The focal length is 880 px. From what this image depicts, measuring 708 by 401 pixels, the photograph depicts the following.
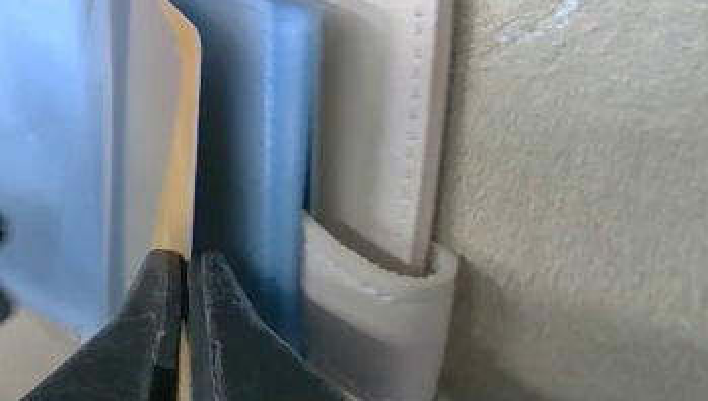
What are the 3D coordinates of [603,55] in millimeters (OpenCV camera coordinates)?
(29, -17, 110)

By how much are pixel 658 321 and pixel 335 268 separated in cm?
4.5

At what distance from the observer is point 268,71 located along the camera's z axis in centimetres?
13.6

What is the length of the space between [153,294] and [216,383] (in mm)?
31

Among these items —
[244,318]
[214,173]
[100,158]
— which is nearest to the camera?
[244,318]

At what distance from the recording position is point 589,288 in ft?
0.394

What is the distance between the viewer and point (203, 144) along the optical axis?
155 mm

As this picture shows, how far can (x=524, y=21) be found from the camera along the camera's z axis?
0.116m

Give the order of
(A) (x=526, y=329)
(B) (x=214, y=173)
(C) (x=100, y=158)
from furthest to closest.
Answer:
(C) (x=100, y=158)
(B) (x=214, y=173)
(A) (x=526, y=329)

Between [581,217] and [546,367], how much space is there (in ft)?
0.075

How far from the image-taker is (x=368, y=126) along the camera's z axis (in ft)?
0.441

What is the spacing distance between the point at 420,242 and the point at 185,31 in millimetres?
52

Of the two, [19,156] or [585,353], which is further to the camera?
[19,156]

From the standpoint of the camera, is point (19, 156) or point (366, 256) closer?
point (366, 256)

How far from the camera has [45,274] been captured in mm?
211

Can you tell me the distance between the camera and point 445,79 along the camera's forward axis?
12.6 centimetres

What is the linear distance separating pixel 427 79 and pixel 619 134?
2.7 centimetres

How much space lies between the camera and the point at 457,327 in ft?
0.448

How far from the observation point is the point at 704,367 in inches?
4.43

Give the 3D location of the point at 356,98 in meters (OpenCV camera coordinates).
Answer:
(0.000, -0.015, 0.135)

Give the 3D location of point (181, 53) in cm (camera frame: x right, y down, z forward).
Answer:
(-2.9, -2.5, 14.6)

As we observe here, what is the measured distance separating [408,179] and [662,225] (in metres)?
0.035

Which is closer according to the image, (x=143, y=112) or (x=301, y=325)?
(x=301, y=325)
